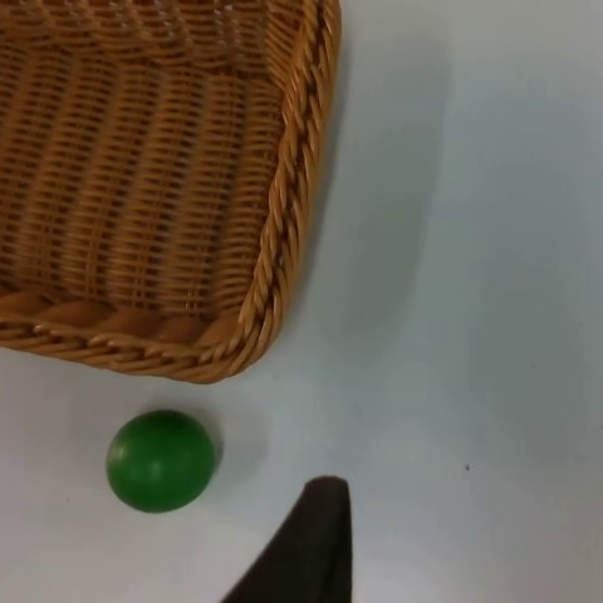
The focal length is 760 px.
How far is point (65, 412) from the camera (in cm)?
36.2
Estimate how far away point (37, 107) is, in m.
0.386
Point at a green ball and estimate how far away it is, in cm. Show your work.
Position in the image: (161, 457)
Endpoints: (107, 461), (215, 461)
Size in the image = 215 − 107 = 108 px
Real size ≈ 4.4 cm
Distance from the camera = focal length × real size ÷ size in the image = 760 × 4.4 ÷ 108 = 31.0 cm
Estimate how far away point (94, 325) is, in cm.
32.0
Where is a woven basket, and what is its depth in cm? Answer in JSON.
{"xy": [155, 126], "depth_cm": 37.9}
